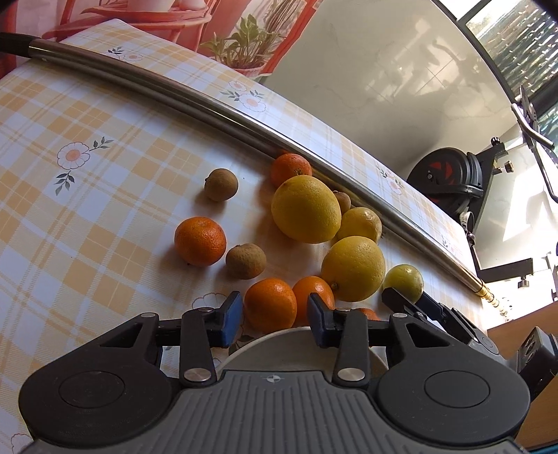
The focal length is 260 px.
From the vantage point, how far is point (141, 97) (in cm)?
22.1

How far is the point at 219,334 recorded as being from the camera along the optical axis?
0.306 ft

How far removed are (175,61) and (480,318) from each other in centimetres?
70.1

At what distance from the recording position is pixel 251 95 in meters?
0.322

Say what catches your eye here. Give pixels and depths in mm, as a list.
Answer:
- exercise bike [450, 178]: 1028 mm

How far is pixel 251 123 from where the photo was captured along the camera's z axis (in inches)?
9.58

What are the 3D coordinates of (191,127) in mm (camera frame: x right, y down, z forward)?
(-83, -109, 237)

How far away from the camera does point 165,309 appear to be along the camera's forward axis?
156 mm

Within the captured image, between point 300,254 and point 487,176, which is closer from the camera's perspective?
point 300,254

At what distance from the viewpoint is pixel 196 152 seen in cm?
22.6

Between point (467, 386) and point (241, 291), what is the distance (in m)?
0.162

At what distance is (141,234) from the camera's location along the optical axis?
0.554 feet

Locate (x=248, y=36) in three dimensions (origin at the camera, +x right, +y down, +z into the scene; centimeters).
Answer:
(-8.8, -67.5, 69.2)

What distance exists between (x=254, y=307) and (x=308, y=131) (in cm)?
27.3

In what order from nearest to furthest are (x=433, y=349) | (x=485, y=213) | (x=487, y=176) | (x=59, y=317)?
(x=433, y=349) → (x=59, y=317) → (x=487, y=176) → (x=485, y=213)

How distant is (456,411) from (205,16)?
818mm

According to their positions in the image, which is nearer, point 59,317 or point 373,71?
point 59,317

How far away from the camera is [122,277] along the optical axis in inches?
5.87
